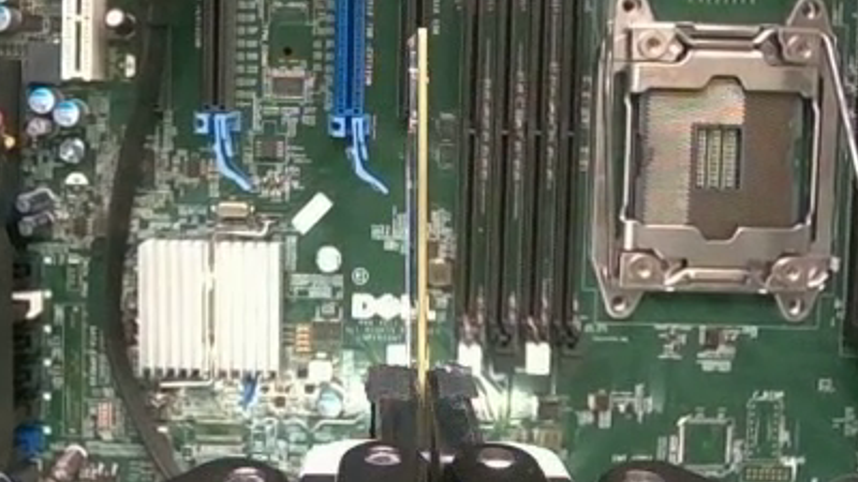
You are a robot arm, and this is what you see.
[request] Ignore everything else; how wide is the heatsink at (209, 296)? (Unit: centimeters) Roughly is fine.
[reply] Maybe 4 centimeters.
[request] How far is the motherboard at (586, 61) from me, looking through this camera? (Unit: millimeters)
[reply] Looks like 264 millimeters.
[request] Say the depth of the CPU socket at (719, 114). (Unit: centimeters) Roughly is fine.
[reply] The CPU socket at (719, 114) sits about 26 centimeters away.
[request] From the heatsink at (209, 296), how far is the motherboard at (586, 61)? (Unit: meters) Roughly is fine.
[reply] roughly 0.14 meters
